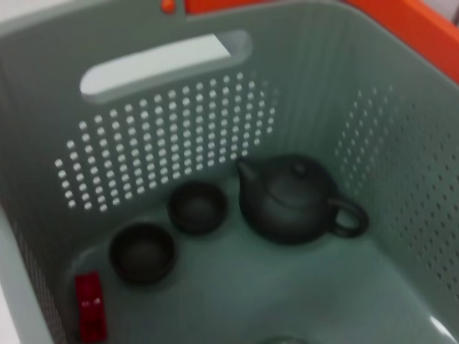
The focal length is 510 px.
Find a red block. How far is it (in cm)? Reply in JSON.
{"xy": [89, 305], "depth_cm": 35.3}
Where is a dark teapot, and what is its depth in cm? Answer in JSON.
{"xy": [289, 201], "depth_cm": 38.5}
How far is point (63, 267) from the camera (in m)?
0.371
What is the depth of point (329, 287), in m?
0.394
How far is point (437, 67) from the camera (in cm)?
30.6
